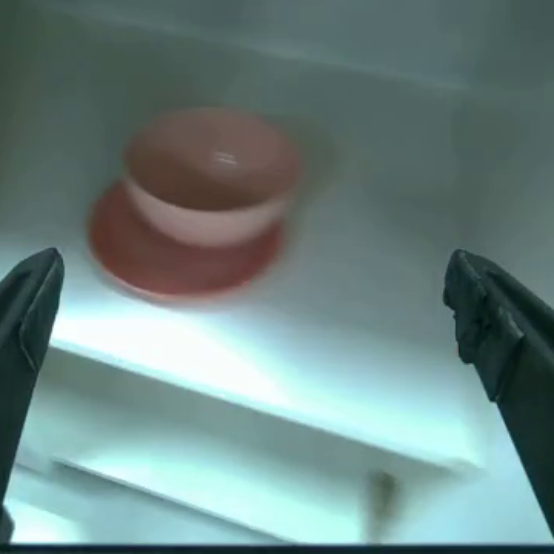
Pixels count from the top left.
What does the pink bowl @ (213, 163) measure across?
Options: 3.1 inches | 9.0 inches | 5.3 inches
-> 5.3 inches
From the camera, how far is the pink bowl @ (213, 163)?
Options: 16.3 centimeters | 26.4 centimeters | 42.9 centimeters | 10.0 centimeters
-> 42.9 centimeters
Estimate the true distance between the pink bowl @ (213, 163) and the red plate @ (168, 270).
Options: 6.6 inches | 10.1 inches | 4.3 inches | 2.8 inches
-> 4.3 inches
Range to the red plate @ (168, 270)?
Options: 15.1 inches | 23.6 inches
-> 15.1 inches
